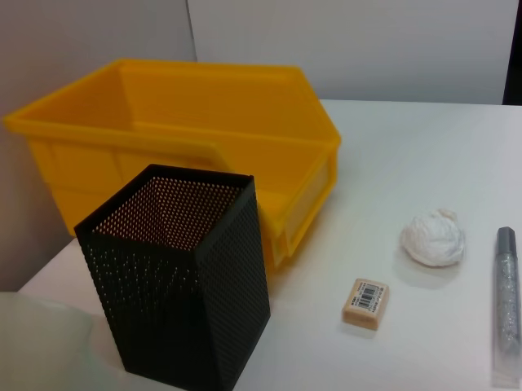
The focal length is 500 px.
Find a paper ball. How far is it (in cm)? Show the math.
Location: (431, 239)
Opposite edges: (423, 215), (441, 266)
Apparent span = √((441 − 423)² + (266 − 215)²) = 54 px
True span ≈ 3.8 cm
Distance = focal length × true span ÷ apparent span = 500 × 3.8 ÷ 54 = 35.2 cm
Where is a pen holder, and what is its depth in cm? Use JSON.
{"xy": [181, 273], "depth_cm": 23.7}
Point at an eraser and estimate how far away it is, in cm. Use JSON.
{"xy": [364, 302], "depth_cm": 31.9}
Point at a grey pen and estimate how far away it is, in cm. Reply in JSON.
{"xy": [505, 297], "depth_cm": 31.4}
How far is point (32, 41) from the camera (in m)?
0.422
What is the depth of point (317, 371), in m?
0.294
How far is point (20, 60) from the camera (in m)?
0.413
